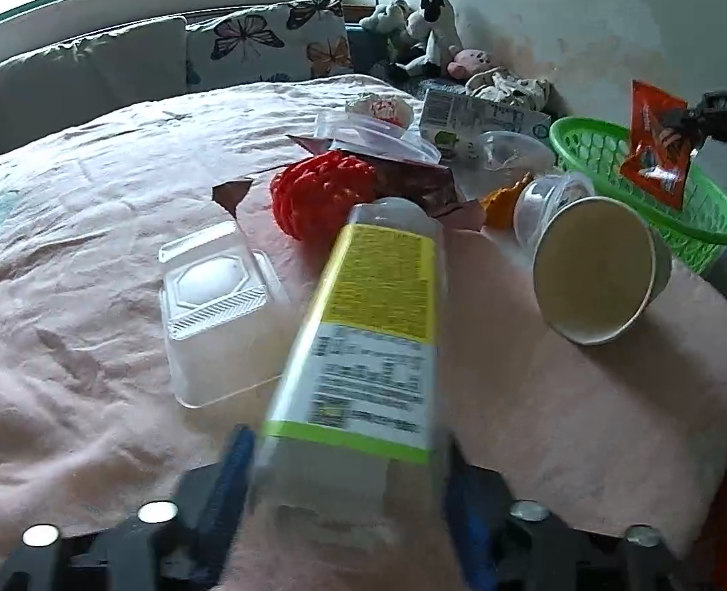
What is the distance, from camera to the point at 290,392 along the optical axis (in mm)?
95

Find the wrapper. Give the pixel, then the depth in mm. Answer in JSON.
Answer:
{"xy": [659, 143], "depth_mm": 305}

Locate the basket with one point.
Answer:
[702,210]

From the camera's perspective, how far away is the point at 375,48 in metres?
1.365

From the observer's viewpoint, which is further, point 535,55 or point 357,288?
point 535,55

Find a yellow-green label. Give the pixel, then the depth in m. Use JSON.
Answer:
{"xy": [376, 323], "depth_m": 0.115}

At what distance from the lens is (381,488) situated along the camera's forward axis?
0.278 feet

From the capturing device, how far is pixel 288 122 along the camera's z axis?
0.419 meters

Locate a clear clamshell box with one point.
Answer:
(219,315)

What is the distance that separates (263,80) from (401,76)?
20.32 inches

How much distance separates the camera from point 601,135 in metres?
0.490

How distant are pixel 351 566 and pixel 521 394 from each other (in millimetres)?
105

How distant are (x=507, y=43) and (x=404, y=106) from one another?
1149 mm

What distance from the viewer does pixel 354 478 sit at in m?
0.085

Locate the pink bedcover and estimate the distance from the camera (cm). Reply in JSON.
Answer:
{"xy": [39, 444], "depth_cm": 12.4}

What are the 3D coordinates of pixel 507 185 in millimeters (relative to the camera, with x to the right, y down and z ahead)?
(113, -87, 302)

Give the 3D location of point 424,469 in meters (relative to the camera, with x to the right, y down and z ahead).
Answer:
(0.014, 0.038, 0.085)

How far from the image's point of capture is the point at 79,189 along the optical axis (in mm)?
294

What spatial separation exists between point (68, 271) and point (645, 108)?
1.657ft

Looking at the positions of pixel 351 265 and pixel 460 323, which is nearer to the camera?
pixel 351 265

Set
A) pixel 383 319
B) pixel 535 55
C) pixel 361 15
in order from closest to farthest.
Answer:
pixel 383 319 → pixel 535 55 → pixel 361 15

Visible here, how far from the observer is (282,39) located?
3.540 ft
